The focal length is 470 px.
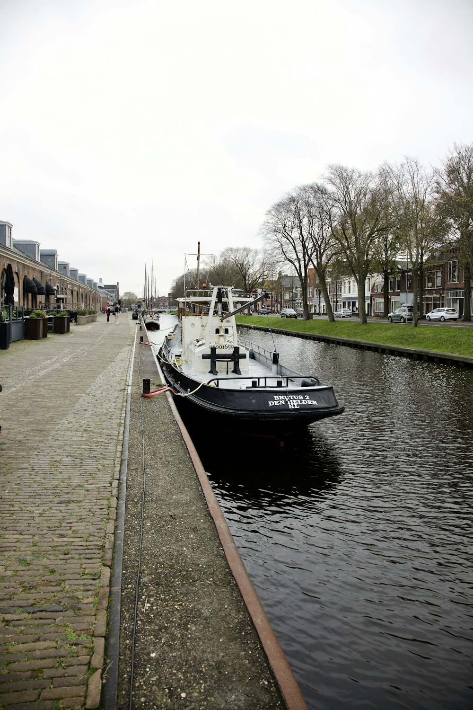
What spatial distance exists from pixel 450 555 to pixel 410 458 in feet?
14.5

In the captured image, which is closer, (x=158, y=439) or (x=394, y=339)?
(x=158, y=439)

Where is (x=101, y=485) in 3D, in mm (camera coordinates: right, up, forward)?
(-2055, -1997, 7250)

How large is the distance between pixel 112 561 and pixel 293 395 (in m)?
6.96

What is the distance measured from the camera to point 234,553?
215 inches

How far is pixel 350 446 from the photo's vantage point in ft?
40.8

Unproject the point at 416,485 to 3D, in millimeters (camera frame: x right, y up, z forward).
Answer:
(3692, -2690, 9766)

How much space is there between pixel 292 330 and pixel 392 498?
4596 cm

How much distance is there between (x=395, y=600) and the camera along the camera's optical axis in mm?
6074

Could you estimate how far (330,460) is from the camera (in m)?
11.4

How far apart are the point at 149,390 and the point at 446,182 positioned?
1134 inches

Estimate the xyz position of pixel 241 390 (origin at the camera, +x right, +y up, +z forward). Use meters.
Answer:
(0.13, -0.88, 11.66)

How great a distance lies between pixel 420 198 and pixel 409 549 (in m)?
34.7

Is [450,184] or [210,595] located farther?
[450,184]

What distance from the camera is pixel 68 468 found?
7.95 meters

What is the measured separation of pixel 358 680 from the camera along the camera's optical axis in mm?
4797

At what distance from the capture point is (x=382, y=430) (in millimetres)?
13789

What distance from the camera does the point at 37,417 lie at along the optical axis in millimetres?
11273

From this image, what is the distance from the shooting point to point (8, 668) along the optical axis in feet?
11.9

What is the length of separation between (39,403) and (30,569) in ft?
27.7

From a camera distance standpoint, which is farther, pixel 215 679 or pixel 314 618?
pixel 314 618

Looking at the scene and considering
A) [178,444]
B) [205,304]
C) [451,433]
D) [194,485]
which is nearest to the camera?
[194,485]

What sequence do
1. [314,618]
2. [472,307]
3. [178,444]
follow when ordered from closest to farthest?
[314,618] → [178,444] → [472,307]
